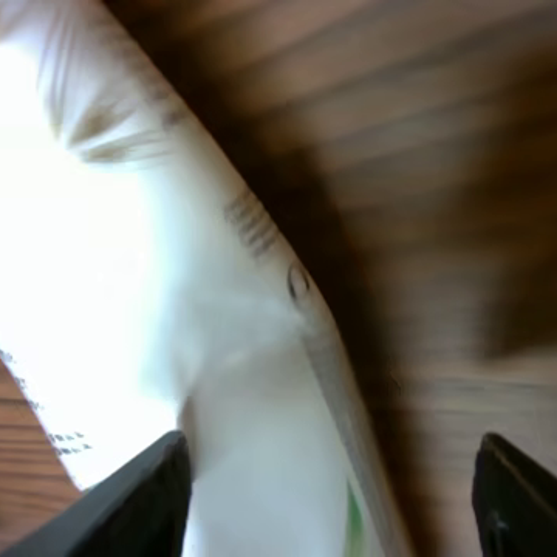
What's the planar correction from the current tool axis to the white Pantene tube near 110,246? 3.8 centimeters left, 4.0 centimeters up
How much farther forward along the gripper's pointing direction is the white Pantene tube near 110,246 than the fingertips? about 0.9 centimeters
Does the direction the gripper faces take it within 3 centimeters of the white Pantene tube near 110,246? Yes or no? no
